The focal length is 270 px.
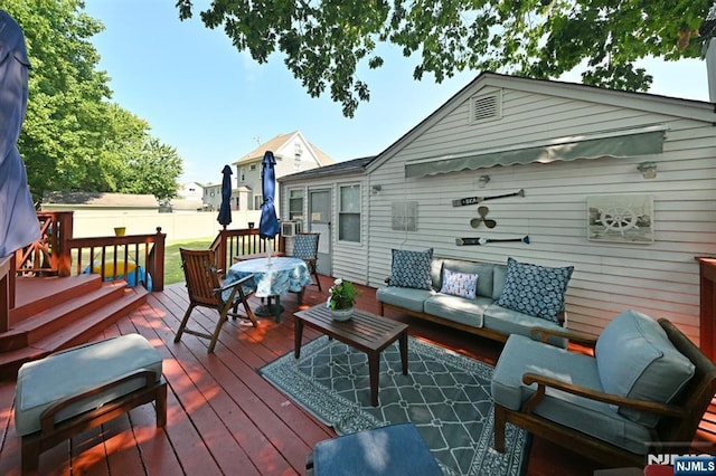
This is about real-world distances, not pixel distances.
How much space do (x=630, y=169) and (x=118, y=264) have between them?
350 inches

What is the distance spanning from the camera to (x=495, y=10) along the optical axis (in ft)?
16.0

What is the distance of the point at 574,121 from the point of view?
3848mm

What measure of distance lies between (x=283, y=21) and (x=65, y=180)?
15.6m

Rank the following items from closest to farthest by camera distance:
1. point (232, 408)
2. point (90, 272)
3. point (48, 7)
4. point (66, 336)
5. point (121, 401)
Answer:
point (121, 401) < point (232, 408) < point (66, 336) < point (90, 272) < point (48, 7)

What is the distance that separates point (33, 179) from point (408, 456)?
1851cm

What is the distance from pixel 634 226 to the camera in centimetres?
344

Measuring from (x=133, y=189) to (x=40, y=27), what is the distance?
1613 cm

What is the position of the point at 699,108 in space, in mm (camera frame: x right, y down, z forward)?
(3890, -1471, 3055)

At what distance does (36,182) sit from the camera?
12.2 meters

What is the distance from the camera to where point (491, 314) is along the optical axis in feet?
10.9

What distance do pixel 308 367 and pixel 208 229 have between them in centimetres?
1720

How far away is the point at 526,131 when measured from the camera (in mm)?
4223

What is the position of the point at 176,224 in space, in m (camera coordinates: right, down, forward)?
(-10.89, -0.84, 16.08)

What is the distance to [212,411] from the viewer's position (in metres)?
2.29

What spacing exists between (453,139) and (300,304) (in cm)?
416

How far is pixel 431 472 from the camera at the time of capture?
49.3 inches

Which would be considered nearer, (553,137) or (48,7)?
(553,137)

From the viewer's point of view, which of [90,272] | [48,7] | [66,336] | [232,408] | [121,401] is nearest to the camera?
[121,401]

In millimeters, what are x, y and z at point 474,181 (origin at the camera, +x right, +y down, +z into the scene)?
(2057, -994, 4723)

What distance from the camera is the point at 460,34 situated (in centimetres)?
521

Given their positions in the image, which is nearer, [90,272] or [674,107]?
[674,107]

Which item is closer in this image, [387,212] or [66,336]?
[66,336]
